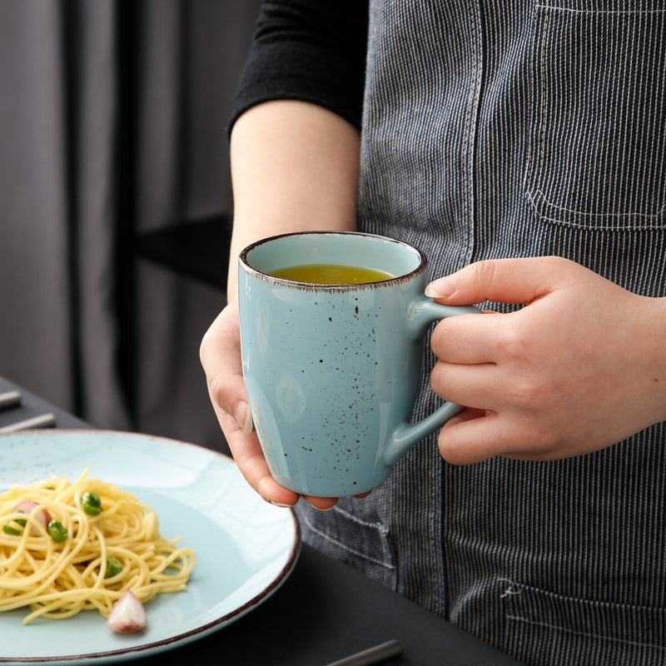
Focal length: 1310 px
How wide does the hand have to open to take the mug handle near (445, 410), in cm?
4.0 cm.
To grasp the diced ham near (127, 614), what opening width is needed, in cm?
2.0 cm.
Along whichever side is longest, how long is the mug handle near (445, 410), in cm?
7.7 cm.
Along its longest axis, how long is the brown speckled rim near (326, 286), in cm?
8.3 cm.
